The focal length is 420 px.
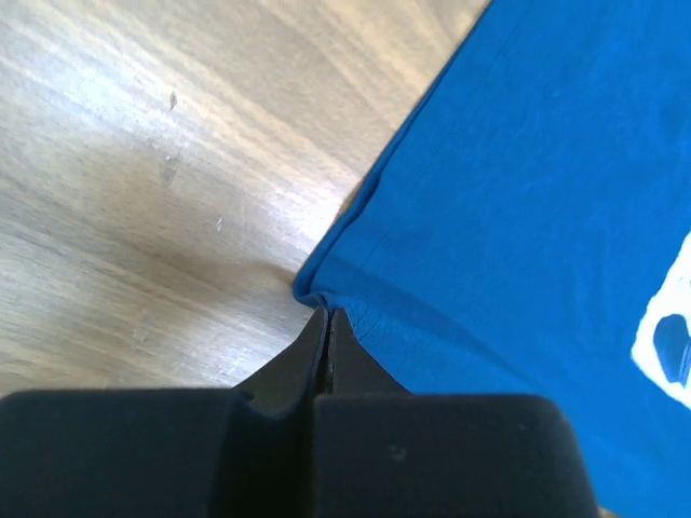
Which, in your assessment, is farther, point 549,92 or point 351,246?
point 549,92

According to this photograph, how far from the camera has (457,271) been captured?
228mm

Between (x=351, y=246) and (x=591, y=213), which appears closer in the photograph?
(x=351, y=246)

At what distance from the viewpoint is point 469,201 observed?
22.4 cm

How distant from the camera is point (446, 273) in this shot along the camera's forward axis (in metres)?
0.22

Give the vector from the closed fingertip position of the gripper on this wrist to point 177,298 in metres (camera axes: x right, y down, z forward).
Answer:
(-0.061, -0.005, 0.016)

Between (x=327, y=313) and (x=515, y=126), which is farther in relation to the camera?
(x=515, y=126)

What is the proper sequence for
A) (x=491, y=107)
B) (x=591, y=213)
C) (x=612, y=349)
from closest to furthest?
(x=491, y=107), (x=591, y=213), (x=612, y=349)

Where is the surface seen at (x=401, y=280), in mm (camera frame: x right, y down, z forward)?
(26, 8, 211)

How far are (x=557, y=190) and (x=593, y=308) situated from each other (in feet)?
0.32

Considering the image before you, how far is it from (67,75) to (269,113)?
0.222 feet

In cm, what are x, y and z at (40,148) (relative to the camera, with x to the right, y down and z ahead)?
(-10.0, -3.8, 13.6)

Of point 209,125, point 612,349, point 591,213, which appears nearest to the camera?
point 209,125

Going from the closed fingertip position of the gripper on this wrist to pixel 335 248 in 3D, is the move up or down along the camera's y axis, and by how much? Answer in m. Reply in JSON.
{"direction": "up", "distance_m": 0.026}

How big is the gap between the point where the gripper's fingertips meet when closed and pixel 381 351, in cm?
7.6

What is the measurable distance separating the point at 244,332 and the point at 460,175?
0.13 metres

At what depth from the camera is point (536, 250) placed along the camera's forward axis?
10.01 inches

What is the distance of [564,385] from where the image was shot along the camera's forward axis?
0.30 meters

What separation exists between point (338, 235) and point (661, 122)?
0.25m

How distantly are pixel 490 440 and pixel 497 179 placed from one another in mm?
219

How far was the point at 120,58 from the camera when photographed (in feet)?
0.46

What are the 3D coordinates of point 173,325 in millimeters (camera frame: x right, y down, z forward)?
(-70, 24, 167)

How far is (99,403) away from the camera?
0.03 metres

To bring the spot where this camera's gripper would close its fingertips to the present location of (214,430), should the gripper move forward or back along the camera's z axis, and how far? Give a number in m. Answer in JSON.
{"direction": "back", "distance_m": 0.115}

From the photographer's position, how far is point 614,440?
342 millimetres

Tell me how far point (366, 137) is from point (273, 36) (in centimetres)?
5.6

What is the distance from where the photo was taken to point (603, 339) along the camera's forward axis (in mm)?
307
